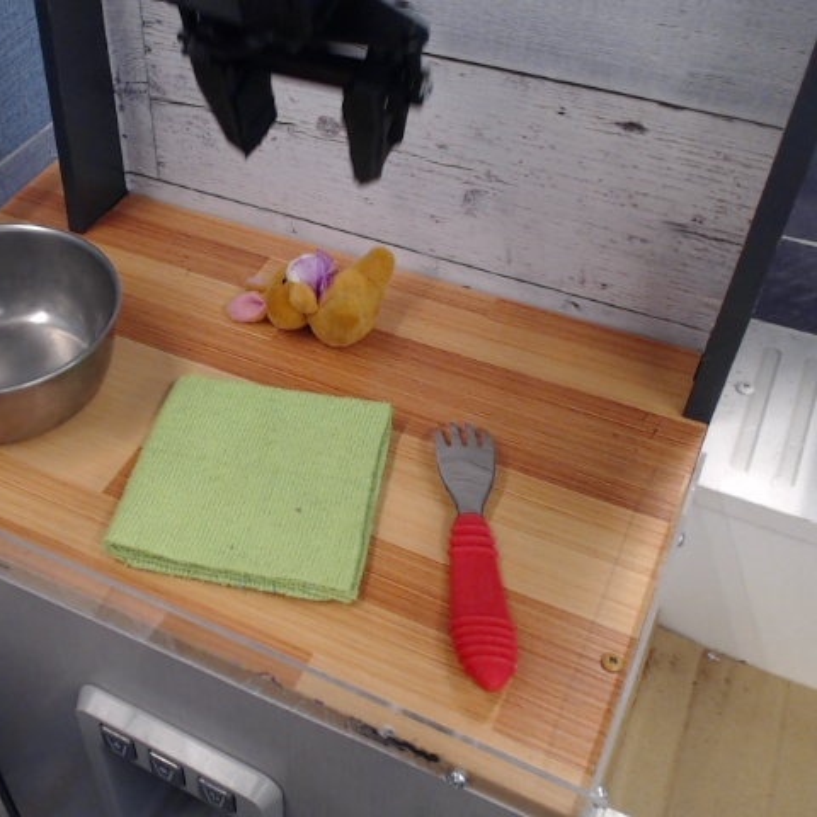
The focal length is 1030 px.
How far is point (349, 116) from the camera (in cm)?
37.3
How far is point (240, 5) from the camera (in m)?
0.357
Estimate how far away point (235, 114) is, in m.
0.406
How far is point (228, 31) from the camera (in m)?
0.390
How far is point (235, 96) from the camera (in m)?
0.402
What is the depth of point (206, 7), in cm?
37.4
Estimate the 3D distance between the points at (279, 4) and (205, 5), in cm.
3.9
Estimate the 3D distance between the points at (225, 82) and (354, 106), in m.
0.056
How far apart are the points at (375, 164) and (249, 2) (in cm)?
7.6
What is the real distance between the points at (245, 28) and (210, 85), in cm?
3.6
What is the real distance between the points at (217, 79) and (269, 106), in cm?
4.3
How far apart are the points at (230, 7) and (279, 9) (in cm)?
3.0
